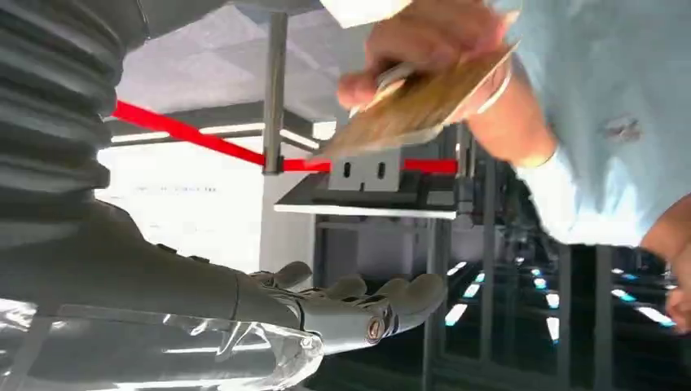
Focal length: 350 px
**Question:** How much distance separates the camera from the point at [147, 225]?
**Answer:** Approximately 369 cm.

